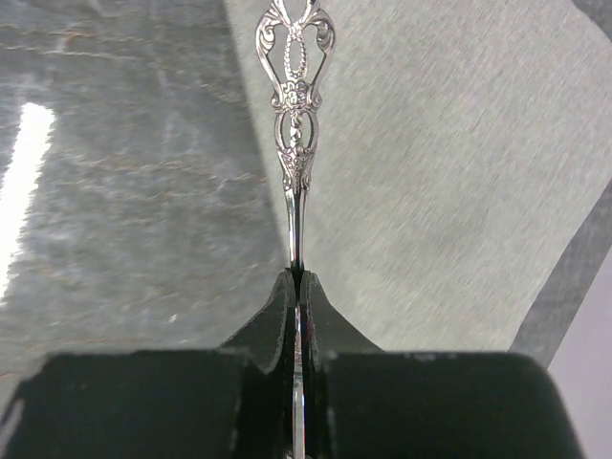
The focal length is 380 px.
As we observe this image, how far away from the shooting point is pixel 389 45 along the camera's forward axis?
0.252 m

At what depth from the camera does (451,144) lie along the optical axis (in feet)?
0.926

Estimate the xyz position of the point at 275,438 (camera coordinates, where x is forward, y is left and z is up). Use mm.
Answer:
(62, 5, -35)

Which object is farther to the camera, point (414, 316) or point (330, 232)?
point (414, 316)

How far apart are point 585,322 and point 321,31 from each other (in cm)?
38.7

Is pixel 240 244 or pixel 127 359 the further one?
pixel 240 244

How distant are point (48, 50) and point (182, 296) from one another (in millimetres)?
163

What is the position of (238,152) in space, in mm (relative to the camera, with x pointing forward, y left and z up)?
(242, 43, 50)

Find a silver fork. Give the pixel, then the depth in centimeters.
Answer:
(295, 115), 13.0 centimeters

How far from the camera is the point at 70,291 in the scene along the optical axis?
234mm

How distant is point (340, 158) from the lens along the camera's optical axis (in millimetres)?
261

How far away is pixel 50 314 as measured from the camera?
234 millimetres

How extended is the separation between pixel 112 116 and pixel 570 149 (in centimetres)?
35.2

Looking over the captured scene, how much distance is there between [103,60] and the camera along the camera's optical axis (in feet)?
0.692

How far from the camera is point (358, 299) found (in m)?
0.291

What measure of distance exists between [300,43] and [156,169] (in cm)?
14.1

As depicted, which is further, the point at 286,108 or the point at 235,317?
the point at 235,317

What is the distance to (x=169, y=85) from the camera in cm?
22.3
